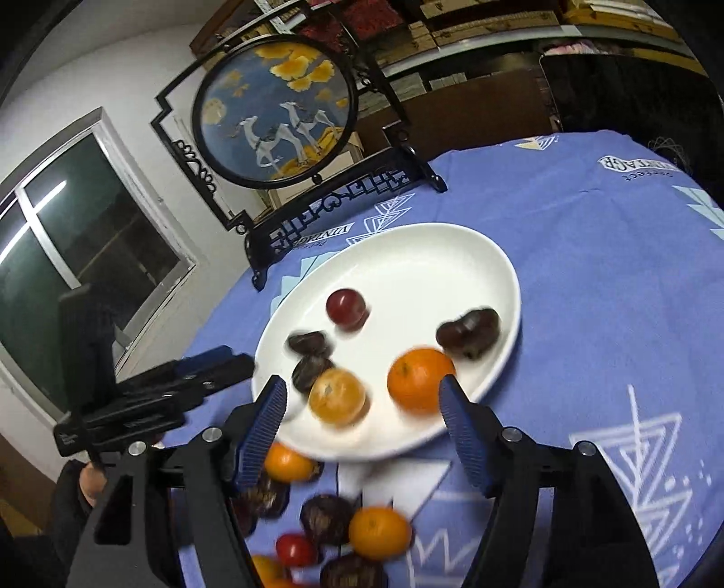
depth at the point at (x=532, y=310) = 19.8 centimeters
depth at the point at (x=411, y=313) = 25.9 centimeters
depth at the point at (x=507, y=262) = 19.8 centimeters
depth at the point at (x=485, y=347) = 17.3 centimeters
depth at the point at (x=279, y=283) = 45.9 centimeters
depth at the point at (x=327, y=331) = 29.8 centimeters
